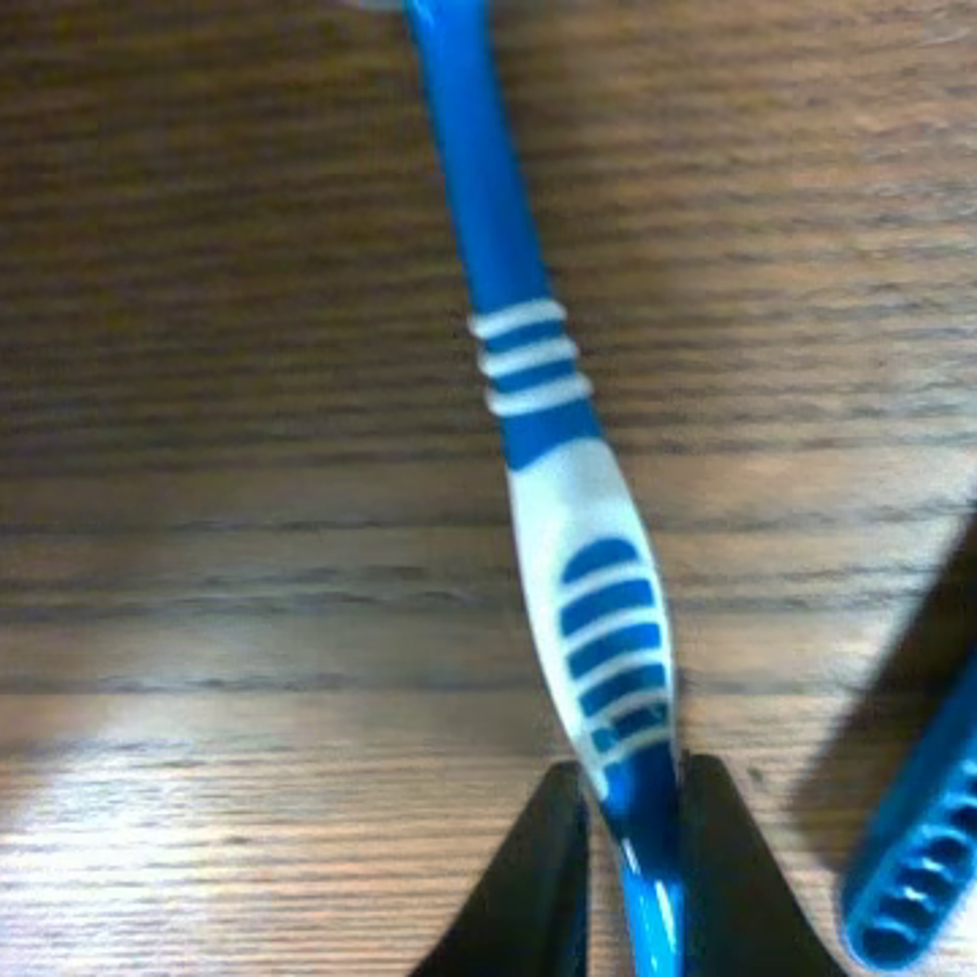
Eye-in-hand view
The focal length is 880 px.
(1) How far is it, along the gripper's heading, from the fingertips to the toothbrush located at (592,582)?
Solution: 6mm
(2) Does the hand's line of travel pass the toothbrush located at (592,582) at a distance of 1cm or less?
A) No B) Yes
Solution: A
